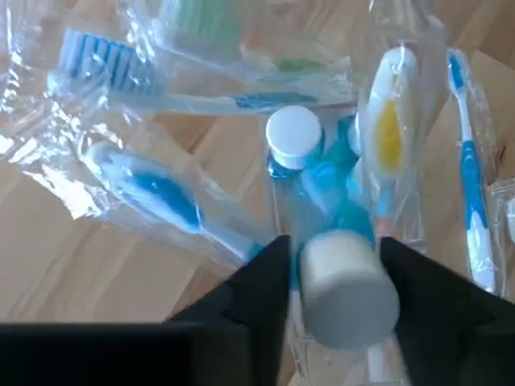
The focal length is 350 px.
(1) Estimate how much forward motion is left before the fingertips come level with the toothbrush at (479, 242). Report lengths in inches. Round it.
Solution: approx. 4 in
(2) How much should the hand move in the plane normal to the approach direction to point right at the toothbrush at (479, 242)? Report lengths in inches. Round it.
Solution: right by 4 in, down by 2 in
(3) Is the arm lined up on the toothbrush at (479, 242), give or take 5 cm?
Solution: no
